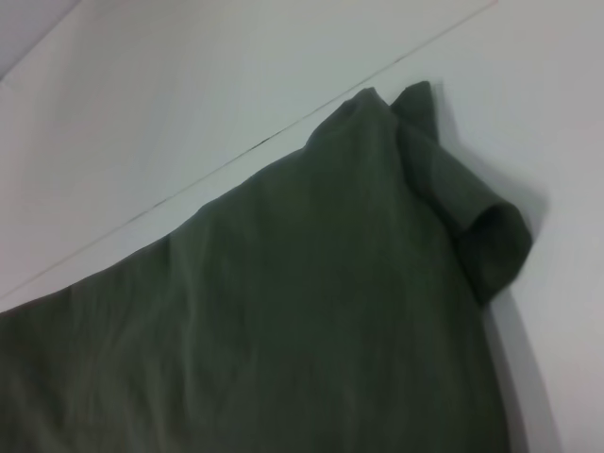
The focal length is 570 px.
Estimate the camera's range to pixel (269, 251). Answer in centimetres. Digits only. 33.6
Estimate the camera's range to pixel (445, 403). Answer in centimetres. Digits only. 22.3
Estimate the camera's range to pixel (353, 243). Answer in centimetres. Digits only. 29.8
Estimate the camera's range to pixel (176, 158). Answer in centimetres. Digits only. 49.4
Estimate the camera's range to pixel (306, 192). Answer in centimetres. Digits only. 34.0
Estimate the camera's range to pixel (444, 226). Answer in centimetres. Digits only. 26.4
